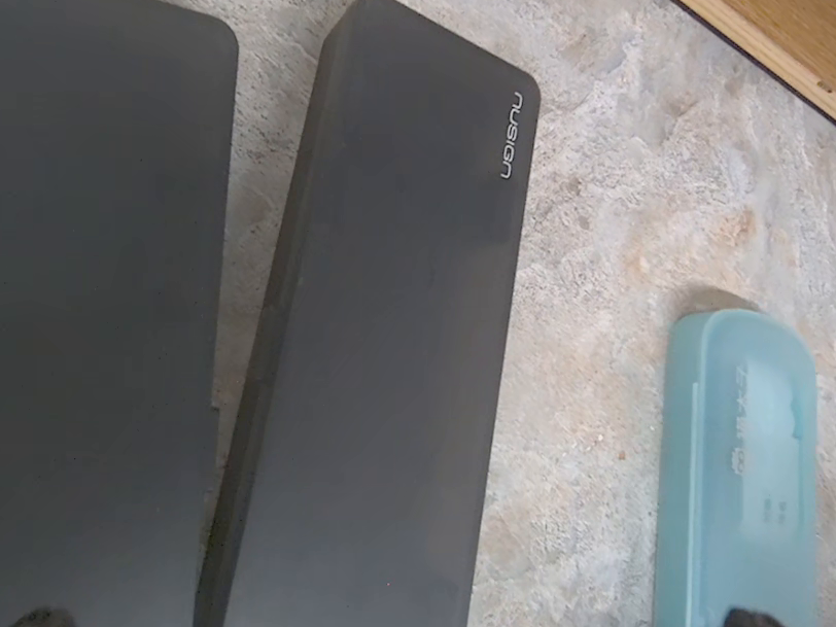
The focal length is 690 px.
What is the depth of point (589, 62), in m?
0.27
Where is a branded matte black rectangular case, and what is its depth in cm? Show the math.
Position in the image: (349, 509)
Edge pixels: (242, 404), (491, 439)
Span in the image = √((491 - 242)² + (439 - 404)²) = 251 px
Real span ≈ 6.9 cm
Distance = focal length · real span / span in the image = 690 · 6.9 / 251 = 19.0 cm
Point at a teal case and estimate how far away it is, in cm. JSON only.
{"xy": [733, 517], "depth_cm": 25.1}
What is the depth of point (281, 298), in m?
0.18
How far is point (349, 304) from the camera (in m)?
0.18
